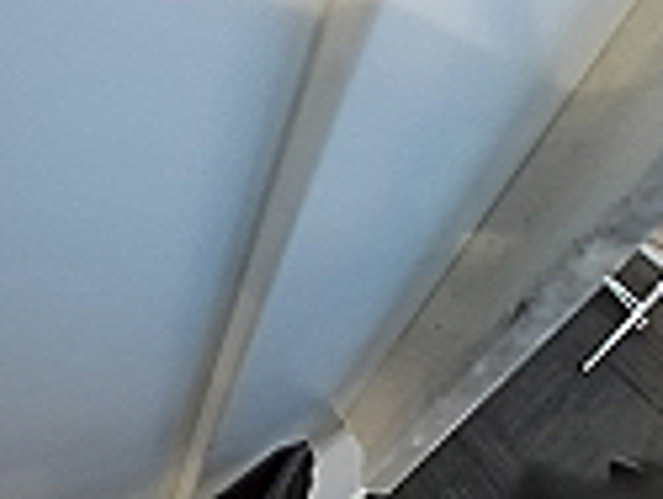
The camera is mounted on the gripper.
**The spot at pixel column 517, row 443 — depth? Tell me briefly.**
It's about 1.32m away.

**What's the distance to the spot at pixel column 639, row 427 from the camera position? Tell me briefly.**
Looks like 1.50m.

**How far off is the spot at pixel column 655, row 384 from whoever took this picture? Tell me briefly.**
Looks like 1.68m.

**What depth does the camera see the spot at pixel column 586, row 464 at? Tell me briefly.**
1.32m or so.

